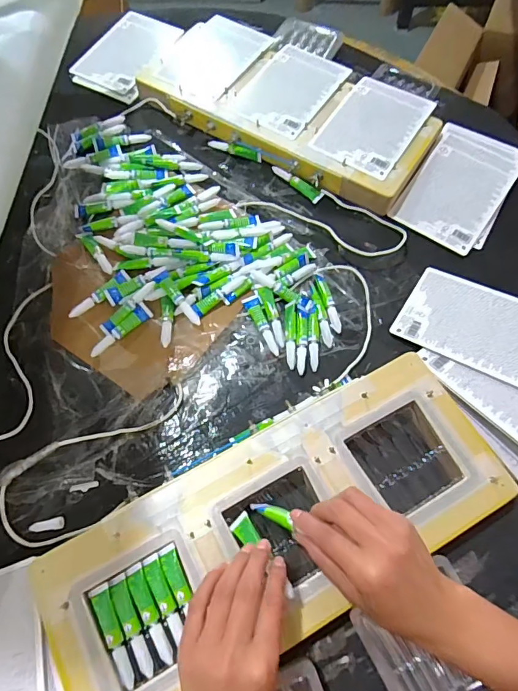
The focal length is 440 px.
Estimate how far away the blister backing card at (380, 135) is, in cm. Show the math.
Edges: (397, 88), (343, 165)
Physical size ~ 13.1 cm
Size in pixels = sqrt((397 - 343)**2 + (165 - 88)**2) = 94 px
Distance from the camera = focal length * physical size / size in pixels = 440 * 13.1 / 94 = 61.3 cm
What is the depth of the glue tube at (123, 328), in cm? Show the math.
Edges: (90, 354), (151, 311)
Physical size ~ 8.7 cm
Size in pixels = sqrt((151 - 90)**2 + (354 - 311)**2) = 75 px
Distance from the camera = focal length * physical size / size in pixels = 440 * 8.7 / 75 = 51.0 cm
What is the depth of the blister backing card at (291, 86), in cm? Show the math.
Edges: (317, 55), (256, 126)
Physical size ~ 13.6 cm
Size in pixels = sqrt((317 - 256)**2 + (126 - 55)**2) = 94 px
Distance from the camera = focal length * physical size / size in pixels = 440 * 13.6 / 94 = 63.7 cm
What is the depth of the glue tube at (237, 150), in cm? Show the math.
Edges: (208, 141), (261, 158)
Physical size ~ 8.0 cm
Size in pixels = sqrt((261 - 208)**2 + (158 - 141)**2) = 56 px
Distance from the camera = focal length * physical size / size in pixels = 440 * 8.0 / 56 = 62.9 cm
